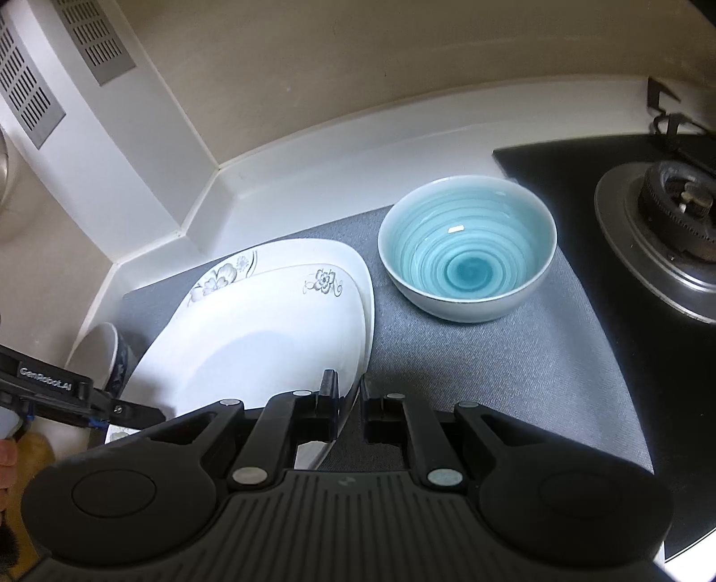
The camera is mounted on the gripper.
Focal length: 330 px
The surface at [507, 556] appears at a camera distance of 3.4 cm.
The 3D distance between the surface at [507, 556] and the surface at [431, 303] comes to 16.4 cm.
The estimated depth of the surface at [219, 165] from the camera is 43.9 cm.
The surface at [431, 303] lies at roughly 19.2 cm from the camera.
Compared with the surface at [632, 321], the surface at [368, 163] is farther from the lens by 22.5 cm.
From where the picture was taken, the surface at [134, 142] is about 28.7 cm away.
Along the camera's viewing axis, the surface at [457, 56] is 31.1 cm out.
